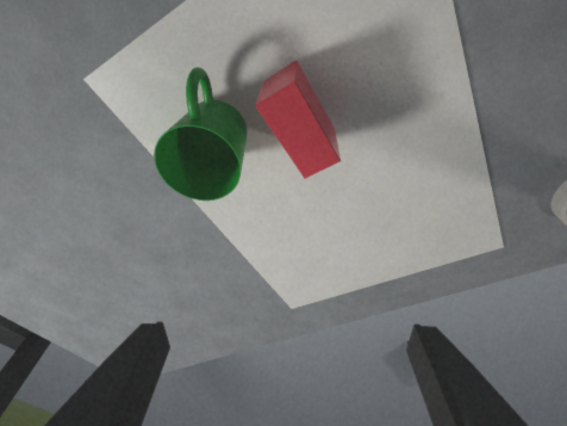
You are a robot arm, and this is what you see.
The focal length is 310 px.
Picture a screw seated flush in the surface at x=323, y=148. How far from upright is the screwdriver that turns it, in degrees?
1
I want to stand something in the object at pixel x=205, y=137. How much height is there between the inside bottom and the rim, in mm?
78
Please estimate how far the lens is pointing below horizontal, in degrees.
51
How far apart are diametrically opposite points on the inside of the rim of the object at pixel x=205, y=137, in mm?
79
